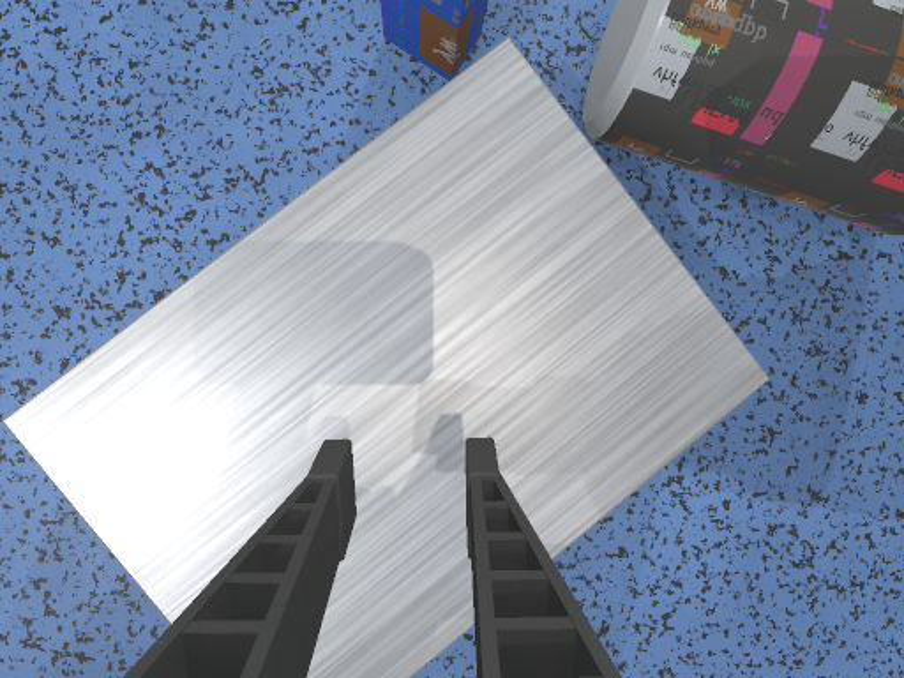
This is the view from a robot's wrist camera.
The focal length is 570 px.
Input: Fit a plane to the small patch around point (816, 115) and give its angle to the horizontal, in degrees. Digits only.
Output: 39
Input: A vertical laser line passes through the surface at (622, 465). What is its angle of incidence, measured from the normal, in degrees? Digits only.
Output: 0
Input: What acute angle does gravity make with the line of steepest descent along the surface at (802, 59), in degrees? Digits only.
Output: 71
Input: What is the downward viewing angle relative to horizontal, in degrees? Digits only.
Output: 86
